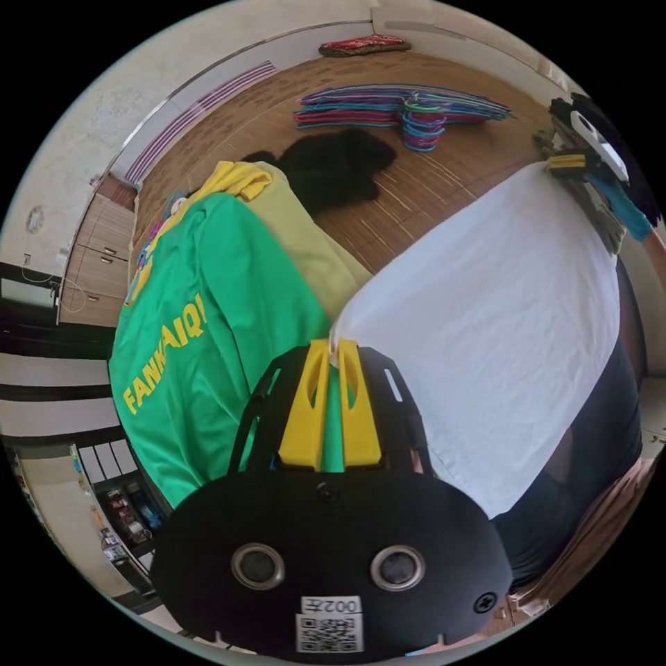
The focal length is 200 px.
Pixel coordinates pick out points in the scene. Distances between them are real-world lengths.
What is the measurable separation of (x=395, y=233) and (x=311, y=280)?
0.147m

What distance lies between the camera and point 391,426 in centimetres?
7.0

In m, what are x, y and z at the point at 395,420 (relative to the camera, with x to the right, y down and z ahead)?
(0.024, 0.033, 0.072)

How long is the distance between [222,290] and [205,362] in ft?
0.360

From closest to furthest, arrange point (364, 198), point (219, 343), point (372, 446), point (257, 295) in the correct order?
point (372, 446)
point (257, 295)
point (219, 343)
point (364, 198)

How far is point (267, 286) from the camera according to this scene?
18.3cm

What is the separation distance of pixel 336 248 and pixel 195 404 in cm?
29.8

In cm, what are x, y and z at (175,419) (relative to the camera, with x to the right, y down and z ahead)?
(-24.4, 12.2, 22.3)

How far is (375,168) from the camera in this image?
0.248 meters

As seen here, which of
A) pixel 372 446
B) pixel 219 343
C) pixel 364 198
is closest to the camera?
pixel 372 446

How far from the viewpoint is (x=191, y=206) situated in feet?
0.731

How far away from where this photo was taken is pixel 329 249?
0.218 m

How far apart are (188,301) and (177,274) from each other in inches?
1.92

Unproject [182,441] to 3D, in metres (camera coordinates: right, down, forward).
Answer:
(-0.222, 0.149, 0.210)

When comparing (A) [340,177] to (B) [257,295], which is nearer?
(B) [257,295]

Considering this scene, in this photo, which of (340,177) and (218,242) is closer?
(218,242)

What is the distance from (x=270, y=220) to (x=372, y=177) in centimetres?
18.4

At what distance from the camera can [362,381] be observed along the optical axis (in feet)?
0.295

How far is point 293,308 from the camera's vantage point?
17.9cm

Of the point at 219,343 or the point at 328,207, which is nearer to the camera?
the point at 219,343

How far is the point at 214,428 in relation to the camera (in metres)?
0.227

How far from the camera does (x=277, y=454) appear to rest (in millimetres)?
62

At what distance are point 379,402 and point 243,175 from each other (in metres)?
0.327
